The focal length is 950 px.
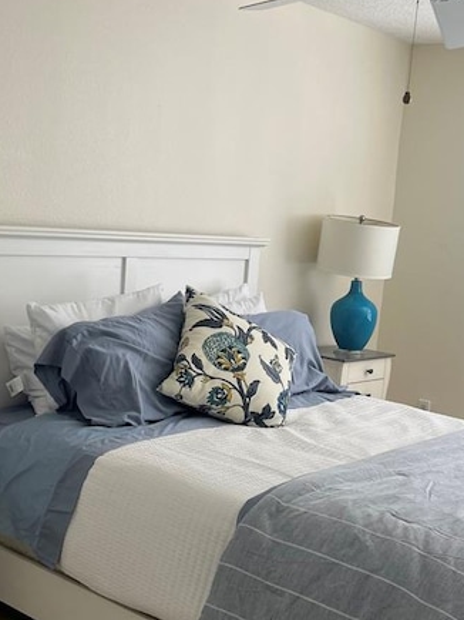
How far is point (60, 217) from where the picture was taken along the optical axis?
133 inches

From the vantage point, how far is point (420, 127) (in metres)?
4.95

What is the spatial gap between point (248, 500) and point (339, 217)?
2450 millimetres

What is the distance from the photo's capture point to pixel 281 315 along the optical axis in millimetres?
3729

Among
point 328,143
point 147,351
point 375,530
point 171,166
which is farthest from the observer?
point 328,143

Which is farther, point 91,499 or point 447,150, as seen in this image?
point 447,150

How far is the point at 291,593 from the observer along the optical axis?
2.07 m

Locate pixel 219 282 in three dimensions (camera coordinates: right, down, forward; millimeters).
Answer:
(-49, -110, 3999)

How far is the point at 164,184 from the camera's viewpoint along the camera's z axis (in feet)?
12.3

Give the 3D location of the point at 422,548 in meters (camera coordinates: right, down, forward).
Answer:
(0.41, 0.51, 2.01)

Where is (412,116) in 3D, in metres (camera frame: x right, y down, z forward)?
(0.93, -1.00, 4.97)

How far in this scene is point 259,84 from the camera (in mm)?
4105

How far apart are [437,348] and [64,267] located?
228 centimetres

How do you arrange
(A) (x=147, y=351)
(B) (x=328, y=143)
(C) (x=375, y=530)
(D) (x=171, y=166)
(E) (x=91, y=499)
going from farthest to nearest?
(B) (x=328, y=143), (D) (x=171, y=166), (A) (x=147, y=351), (E) (x=91, y=499), (C) (x=375, y=530)

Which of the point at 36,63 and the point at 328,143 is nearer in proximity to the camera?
the point at 36,63

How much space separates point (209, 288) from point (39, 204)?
2.92 ft

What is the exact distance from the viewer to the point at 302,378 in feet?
11.9

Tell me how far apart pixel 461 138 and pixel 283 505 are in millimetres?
3037

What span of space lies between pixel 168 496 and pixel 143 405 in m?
0.60

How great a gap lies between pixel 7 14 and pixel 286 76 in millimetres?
1453

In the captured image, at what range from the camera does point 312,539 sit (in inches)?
83.4

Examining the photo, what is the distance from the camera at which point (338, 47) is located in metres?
4.48

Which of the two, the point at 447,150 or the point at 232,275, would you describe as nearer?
the point at 232,275
